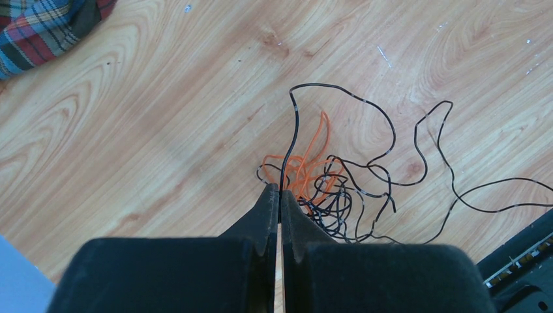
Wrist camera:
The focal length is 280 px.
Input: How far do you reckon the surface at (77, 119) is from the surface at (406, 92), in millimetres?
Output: Roughly 301 mm in a straight line.
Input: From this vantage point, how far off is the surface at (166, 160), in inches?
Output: Its depth is about 10.3 in.
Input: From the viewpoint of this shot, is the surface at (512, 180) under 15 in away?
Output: yep
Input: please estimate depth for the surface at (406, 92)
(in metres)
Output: I'd say 0.249 m.
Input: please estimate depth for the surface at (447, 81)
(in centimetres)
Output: Around 24.7 cm.
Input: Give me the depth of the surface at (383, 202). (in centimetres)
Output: 26.5 cm from the camera.
